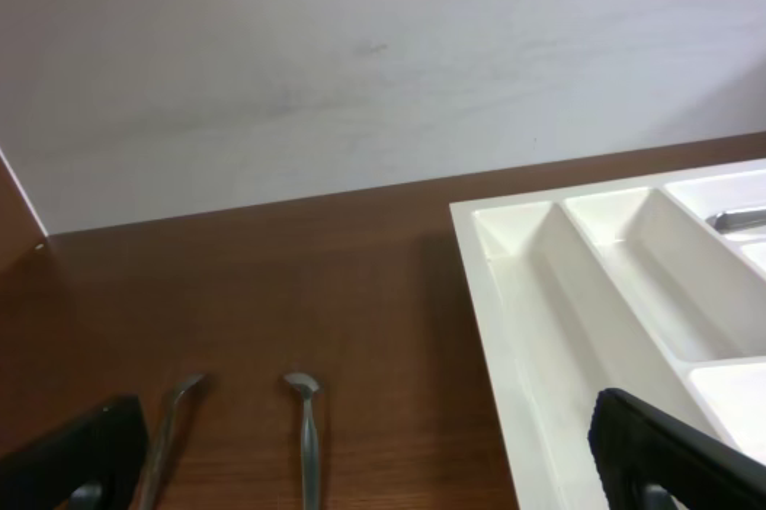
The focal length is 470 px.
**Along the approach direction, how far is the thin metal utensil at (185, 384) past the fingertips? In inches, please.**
~7.9 in

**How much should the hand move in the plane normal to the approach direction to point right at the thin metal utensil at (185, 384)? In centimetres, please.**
left 14.0 cm; down 17.4 cm

